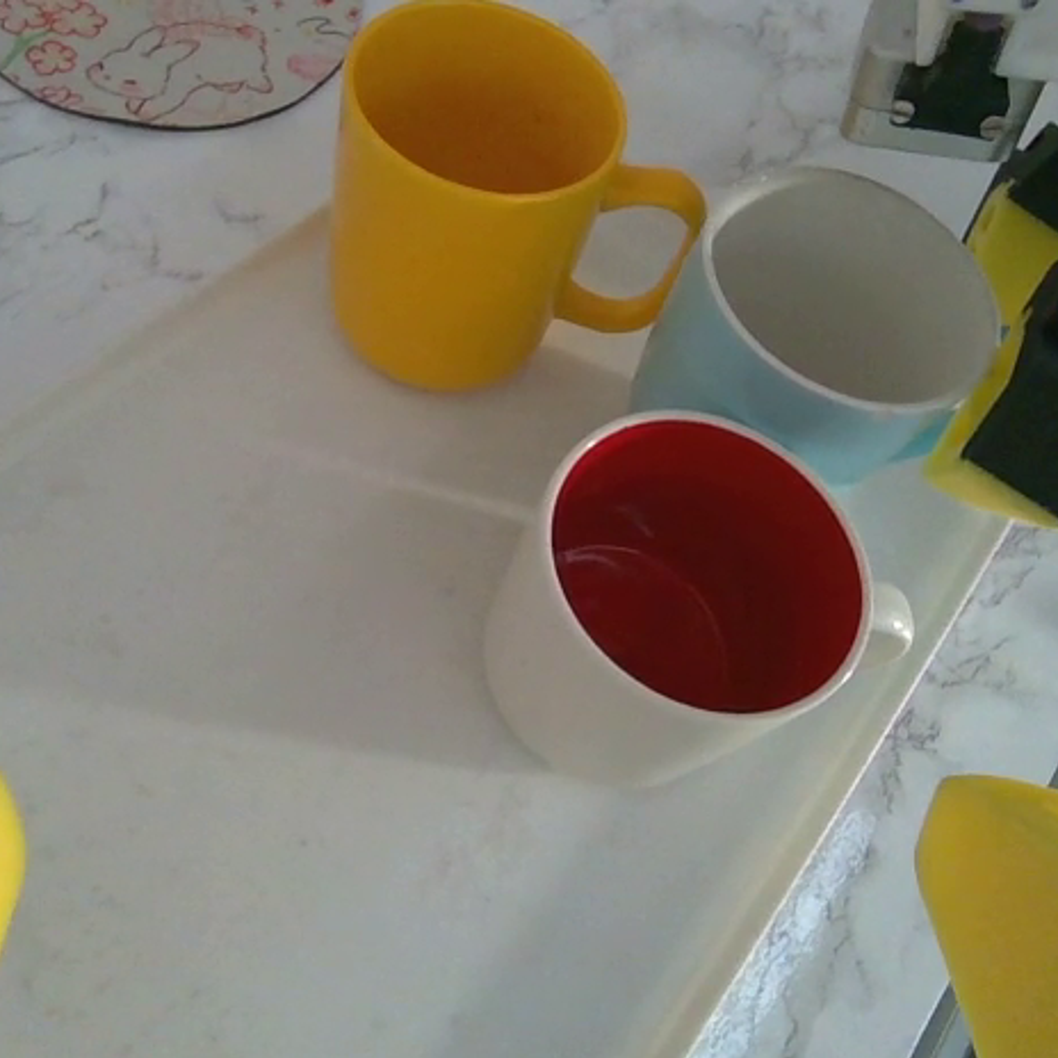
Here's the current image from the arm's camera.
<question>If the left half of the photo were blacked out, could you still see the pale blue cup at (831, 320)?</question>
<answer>yes</answer>
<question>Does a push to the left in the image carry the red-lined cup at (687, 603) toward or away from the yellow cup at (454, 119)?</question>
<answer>toward</answer>
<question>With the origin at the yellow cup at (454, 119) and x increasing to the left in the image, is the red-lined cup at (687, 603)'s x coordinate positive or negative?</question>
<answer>negative</answer>
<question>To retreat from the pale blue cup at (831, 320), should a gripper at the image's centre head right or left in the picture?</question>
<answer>left</answer>
